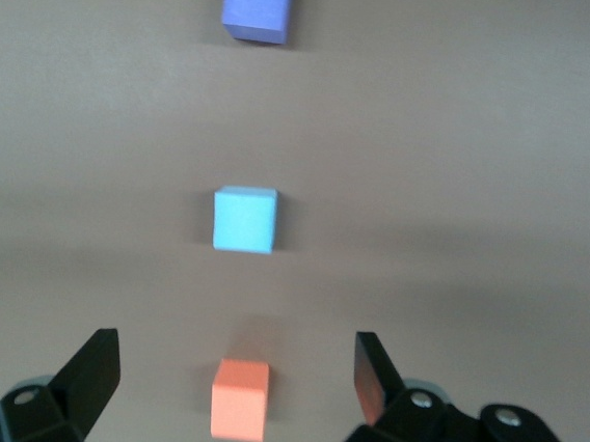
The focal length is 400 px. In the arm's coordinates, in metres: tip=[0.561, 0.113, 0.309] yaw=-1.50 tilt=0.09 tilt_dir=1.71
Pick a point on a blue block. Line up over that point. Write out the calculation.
Blue block: pixel (244, 219)
Going straight down, the gripper lands at: (280, 212)
Gap right in the image ~ -0.034 m
Gap up in the image ~ 0.002 m
Image right, in the arm's axes = (cos(yaw), sin(yaw)) = (cos(-1.50), sin(-1.50)) = (0.071, -0.997)
Image up, in the arm's axes = (-sin(yaw), cos(yaw)) = (0.997, 0.071)
Move = gap right * image right + gap up * image up = -0.034 * (0.071, -0.997) + 0.002 * (0.997, 0.071) = (0.000, 0.034) m
Target = tip + move = (0.561, 0.113) + (0.000, 0.034) = (0.561, 0.147) m
Distance to move = sqrt(0.000**2 + 0.034**2) = 0.034 m
Lined up before the move (within 0.02 m)? 0.034 >= 0.02, so no
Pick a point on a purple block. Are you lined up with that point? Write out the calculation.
Purple block: pixel (258, 1)
Going straight down, the gripper lands at: (280, 212)
Gap right in the image ~ -0.017 m
Gap up in the image ~ 0.217 m
Image right, in the arm's axes = (cos(yaw), sin(yaw)) = (cos(-1.50), sin(-1.50)) = (0.071, -0.997)
Image up, in the arm's axes = (-sin(yaw), cos(yaw)) = (0.997, 0.071)
Move = gap right * image right + gap up * image up = -0.017 * (0.071, -0.997) + 0.217 * (0.997, 0.071) = (0.215, 0.032) m
Target = tip + move = (0.561, 0.113) + (0.215, 0.032) = (0.776, 0.145) m
Distance to move = sqrt(0.215**2 + 0.032**2) = 0.217 m
Lined up (within 0.02 m)? 0.217 >= 0.02, so no
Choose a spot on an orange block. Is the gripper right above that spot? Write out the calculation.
Orange block: pixel (240, 399)
Going straight down, the gripper lands at: (280, 212)
Gap right in the image ~ -0.043 m
Gap up in the image ~ -0.209 m
Image right, in the arm's axes = (cos(yaw), sin(yaw)) = (cos(-1.50), sin(-1.50)) = (0.071, -0.997)
Image up, in the arm's axes = (-sin(yaw), cos(yaw)) = (0.997, 0.071)
Move = gap right * image right + gap up * image up = -0.043 * (0.071, -0.997) + (-0.209) * (0.997, 0.071) = (-0.211, 0.028) m
Target = tip + move = (0.561, 0.113) + (-0.211, 0.028) = (0.350, 0.141) m
Distance to move = sqrt((-0.211)**2 + 0.028**2) = 0.213 m
Lined up (within 0.02 m)? 0.213 >= 0.02, so no
